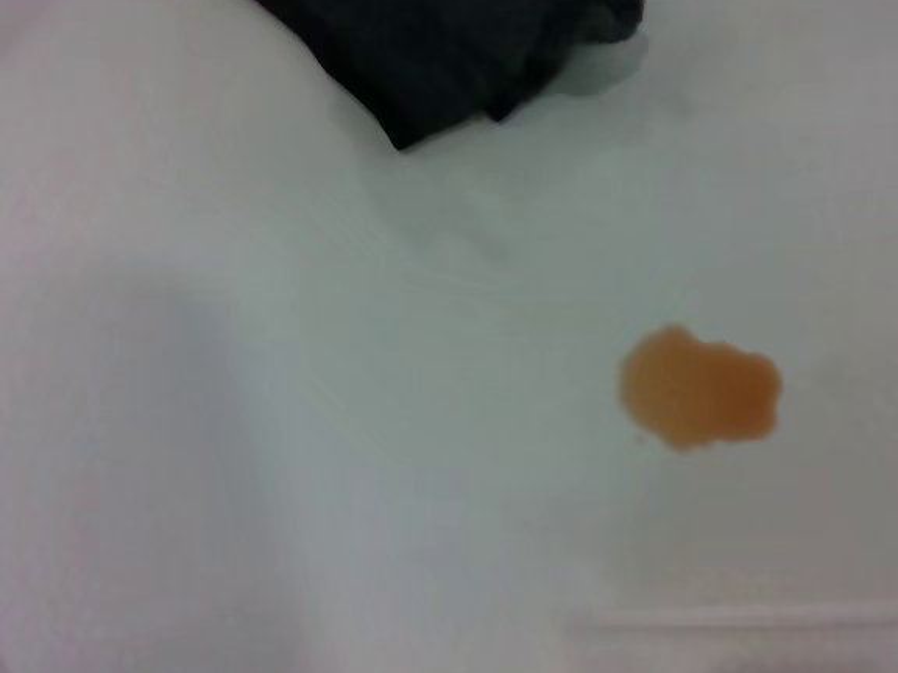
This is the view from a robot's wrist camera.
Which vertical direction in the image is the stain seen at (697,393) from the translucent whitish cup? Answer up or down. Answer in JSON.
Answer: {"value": "up"}
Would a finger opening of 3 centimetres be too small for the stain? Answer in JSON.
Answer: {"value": true}
